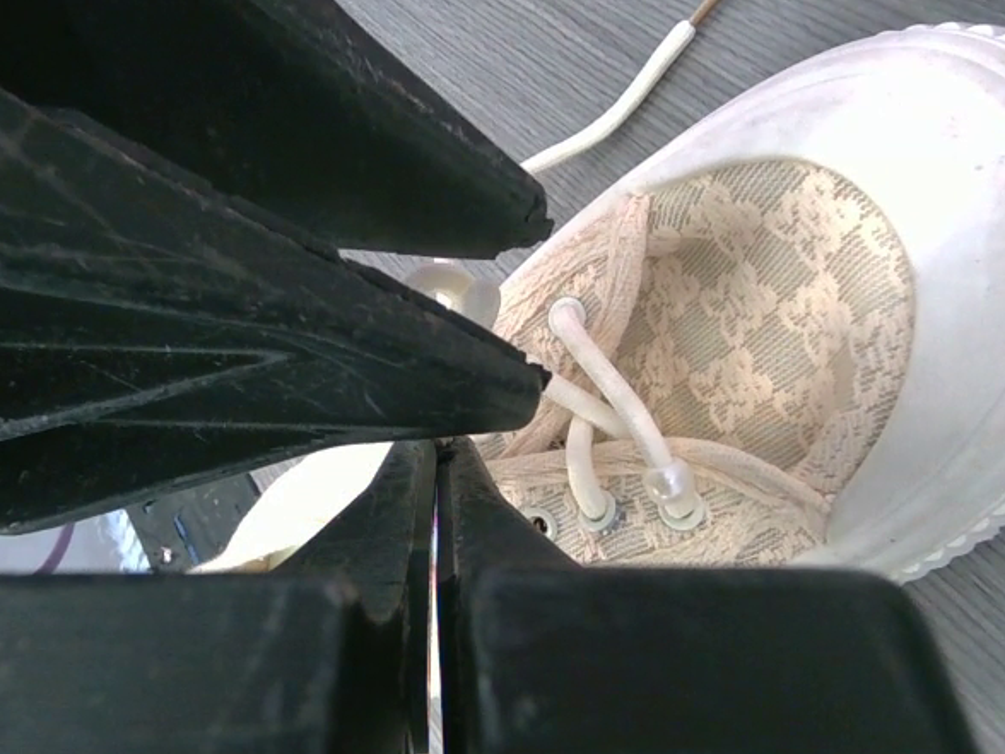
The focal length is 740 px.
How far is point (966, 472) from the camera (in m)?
0.11
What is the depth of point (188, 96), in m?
0.09
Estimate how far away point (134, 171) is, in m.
0.07
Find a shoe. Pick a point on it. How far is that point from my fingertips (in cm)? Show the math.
Where the fingertips would meet: at (437, 451), depth ≈ 14.9 cm
Shoe: at (846, 317), depth ≈ 12.4 cm
Ahead = object depth − fingertip depth = 12.4 − 14.9 = -2.5 cm
Right of the fingertips ≈ 7.0 cm
Down from the fingertips ≈ -2.6 cm
Total distance = √(ahead² + right² + down²) = √((-2.5)² + 7.0² + (-2.6)²) = 7.9 cm
